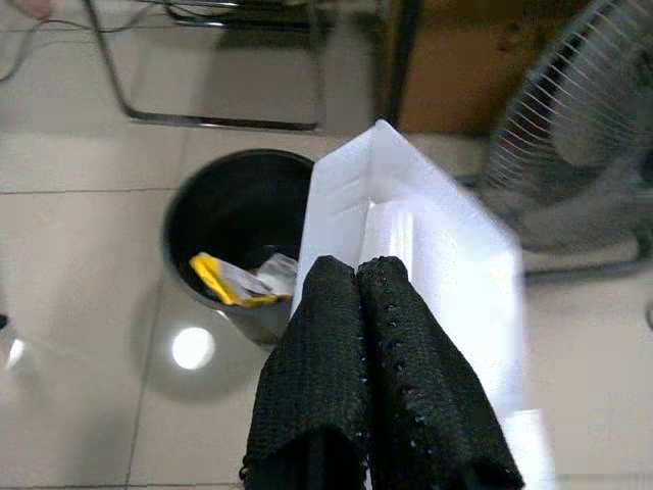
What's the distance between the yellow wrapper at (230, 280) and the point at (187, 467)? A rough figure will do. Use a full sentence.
The distance separating the yellow wrapper at (230, 280) and the point at (187, 467) is roughly 12 inches.
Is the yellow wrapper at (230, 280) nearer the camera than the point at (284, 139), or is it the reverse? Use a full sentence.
Depth-wise, of the yellow wrapper at (230, 280) and the point at (284, 139), the nearer is the yellow wrapper at (230, 280).
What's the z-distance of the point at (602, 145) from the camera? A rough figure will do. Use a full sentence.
The range from the camera to the point at (602, 145) is 19 inches.
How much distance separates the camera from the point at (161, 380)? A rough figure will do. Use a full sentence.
By my estimate, the point at (161, 380) is 29 inches from the camera.
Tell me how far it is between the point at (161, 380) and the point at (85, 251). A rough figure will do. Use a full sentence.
Measured point to point, the point at (161, 380) and the point at (85, 251) are 12 inches apart.
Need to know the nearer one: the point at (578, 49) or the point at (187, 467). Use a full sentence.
Of the point at (578, 49) and the point at (187, 467), the shallower in depth is the point at (578, 49).
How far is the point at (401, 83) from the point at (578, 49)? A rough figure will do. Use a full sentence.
Going straight from the point at (401, 83) to the point at (578, 49) covers 11 inches.
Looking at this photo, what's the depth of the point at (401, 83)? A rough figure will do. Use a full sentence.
From the lens, the point at (401, 83) is about 25 inches away.
